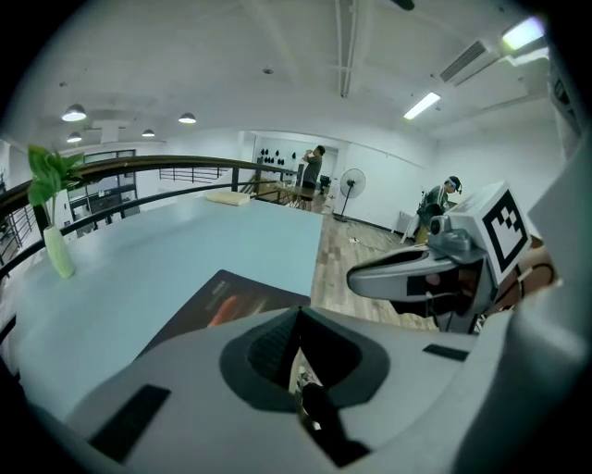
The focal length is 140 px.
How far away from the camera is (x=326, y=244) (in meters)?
2.258

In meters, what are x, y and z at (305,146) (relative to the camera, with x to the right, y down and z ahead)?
(0.360, -3.692, 5.102)

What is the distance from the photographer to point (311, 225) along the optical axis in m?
0.647

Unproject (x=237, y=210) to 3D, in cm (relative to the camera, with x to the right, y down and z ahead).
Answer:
(-29.6, -13.2, 65.5)

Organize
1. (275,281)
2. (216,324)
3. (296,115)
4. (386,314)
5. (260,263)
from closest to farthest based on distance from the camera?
(216,324) → (275,281) → (260,263) → (386,314) → (296,115)

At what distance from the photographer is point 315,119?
301.2cm

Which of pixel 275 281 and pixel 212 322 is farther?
pixel 275 281

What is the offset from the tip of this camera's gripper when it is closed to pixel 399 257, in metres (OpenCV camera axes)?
(0.112, -0.029, 0.031)

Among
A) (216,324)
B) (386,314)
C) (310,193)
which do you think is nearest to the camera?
(216,324)

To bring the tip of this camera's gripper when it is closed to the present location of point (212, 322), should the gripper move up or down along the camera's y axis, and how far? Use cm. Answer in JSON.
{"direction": "down", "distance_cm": 7.4}

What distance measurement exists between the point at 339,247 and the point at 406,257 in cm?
218.8

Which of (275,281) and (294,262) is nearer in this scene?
(275,281)

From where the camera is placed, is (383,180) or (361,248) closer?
(361,248)

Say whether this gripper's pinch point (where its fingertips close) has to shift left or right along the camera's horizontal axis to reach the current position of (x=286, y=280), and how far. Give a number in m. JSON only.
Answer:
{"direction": "left", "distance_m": 0.031}

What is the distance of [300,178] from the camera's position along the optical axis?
3832mm

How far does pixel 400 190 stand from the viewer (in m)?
3.203

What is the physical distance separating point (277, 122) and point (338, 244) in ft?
11.963

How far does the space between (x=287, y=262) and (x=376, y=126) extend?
14.056ft

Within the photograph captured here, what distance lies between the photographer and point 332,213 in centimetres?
402.5

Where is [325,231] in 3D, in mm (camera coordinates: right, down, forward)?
(565, -103, 2749)

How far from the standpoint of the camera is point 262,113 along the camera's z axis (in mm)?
3116

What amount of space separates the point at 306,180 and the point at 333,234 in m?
1.233

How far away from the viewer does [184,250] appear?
0.304 metres

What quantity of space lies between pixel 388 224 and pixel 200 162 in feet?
14.250

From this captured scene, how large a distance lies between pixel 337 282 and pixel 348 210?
286.4 cm

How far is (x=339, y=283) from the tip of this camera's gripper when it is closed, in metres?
1.488

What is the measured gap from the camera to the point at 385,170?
3.169 metres
